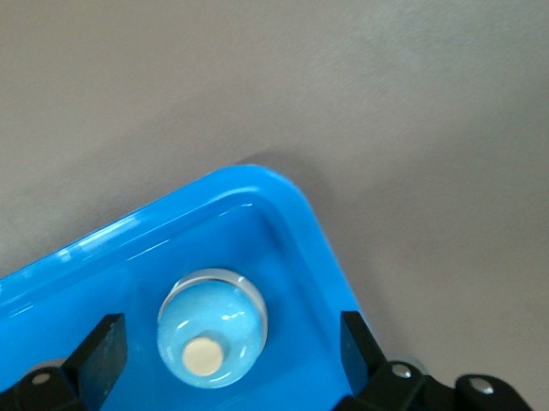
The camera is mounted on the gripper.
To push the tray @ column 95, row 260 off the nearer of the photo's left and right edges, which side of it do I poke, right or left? right
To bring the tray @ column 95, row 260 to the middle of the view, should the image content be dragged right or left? right
